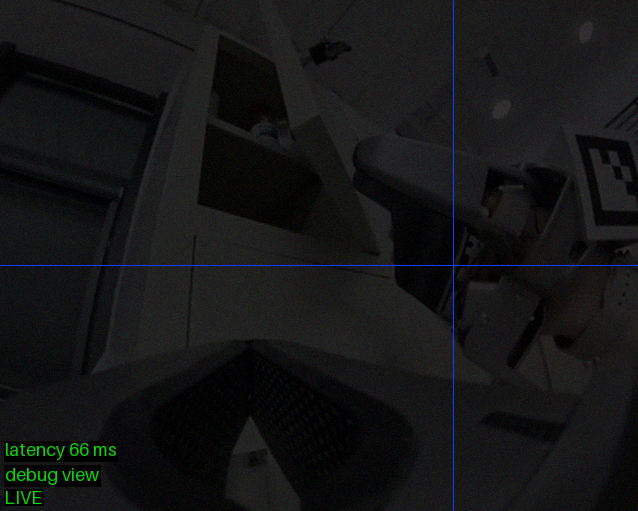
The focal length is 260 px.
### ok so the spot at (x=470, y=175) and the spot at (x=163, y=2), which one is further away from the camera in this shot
the spot at (x=163, y=2)

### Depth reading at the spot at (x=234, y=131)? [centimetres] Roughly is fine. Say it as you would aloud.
thirty-five centimetres

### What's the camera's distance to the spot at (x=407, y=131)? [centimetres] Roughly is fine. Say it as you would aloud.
four hundred forty centimetres

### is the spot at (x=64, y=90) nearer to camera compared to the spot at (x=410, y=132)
yes

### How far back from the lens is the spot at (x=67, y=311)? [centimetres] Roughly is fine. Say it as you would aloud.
fifty-nine centimetres

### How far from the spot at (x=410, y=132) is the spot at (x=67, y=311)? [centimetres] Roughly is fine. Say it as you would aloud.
five hundred nineteen centimetres

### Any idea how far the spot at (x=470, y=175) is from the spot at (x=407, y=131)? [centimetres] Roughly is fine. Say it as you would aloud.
five hundred three centimetres

